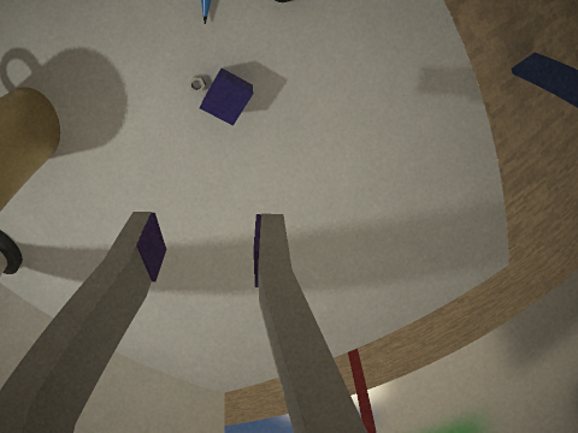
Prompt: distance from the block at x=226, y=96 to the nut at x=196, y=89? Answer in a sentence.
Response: The nut at x=196, y=89 lies at a distance from the block at x=226, y=96 of about 38 mm.

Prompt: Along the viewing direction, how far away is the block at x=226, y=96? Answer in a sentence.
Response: From where the picture was taken, the block at x=226, y=96 is about 213 mm away.

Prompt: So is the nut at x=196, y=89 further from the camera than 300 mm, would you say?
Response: No.

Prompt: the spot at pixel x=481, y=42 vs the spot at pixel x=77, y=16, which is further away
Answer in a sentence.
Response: Comparing how far the spot at pixel x=481, y=42 and the spot at pixel x=77, y=16 are from the camera, the farther is the spot at pixel x=481, y=42.

